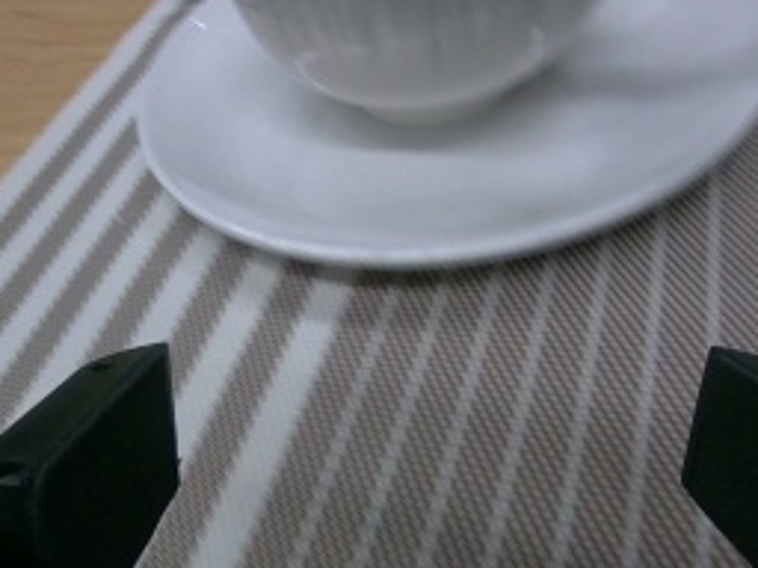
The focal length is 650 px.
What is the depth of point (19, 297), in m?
0.199
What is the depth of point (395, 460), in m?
0.144
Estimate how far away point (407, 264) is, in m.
0.156
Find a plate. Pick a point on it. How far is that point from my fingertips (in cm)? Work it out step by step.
Where the fingertips would meet: at (416, 389), depth: about 11.2 cm
Plate: at (339, 187), depth: about 19.4 cm
Ahead = object depth - fingertip depth = 19.4 - 11.2 = 8.2 cm
Right of the fingertips: about -1.7 cm
Down from the fingertips: about -5.6 cm
Total distance = sqrt(ahead^2 + right^2 + down^2) = sqrt(8.2^2 + (-1.7)^2 + (-5.6)^2) = 10.1 cm
